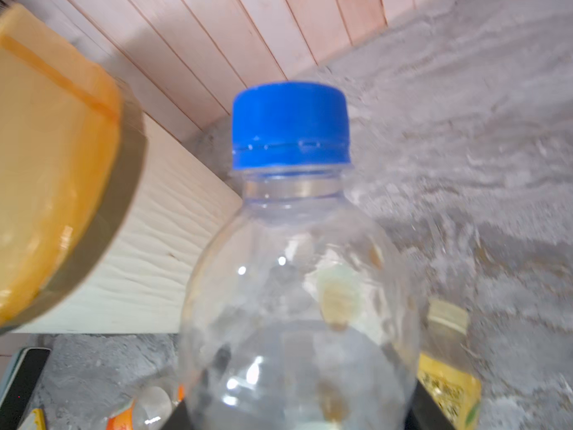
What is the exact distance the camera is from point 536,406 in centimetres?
20.9

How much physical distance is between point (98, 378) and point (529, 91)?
702mm

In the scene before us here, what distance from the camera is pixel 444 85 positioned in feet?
1.14

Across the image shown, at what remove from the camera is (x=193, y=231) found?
0.32 metres

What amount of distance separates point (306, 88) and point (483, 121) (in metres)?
0.33

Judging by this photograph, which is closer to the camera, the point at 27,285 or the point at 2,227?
the point at 2,227

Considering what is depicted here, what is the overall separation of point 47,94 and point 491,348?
15.37 inches

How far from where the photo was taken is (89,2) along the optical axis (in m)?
0.43

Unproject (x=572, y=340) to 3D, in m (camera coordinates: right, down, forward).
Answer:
(0.226, 0.093, 0.210)

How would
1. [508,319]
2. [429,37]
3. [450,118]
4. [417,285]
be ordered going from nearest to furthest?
1. [508,319]
2. [417,285]
3. [450,118]
4. [429,37]

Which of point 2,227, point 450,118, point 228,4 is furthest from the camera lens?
point 228,4

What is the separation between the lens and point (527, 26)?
318 millimetres

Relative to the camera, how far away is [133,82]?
0.54 meters

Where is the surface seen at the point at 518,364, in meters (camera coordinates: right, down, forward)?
(0.191, 0.115, 0.222)

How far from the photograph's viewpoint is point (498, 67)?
0.32m

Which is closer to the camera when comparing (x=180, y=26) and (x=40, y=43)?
(x=40, y=43)

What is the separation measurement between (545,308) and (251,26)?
52.6 centimetres

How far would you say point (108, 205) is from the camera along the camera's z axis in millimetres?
236

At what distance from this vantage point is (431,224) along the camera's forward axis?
0.29 metres

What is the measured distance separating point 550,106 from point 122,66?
0.64 m

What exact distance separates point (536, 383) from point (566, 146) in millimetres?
208

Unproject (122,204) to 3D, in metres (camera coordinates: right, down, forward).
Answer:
(-0.137, -0.009, 0.246)

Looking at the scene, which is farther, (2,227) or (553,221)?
(553,221)
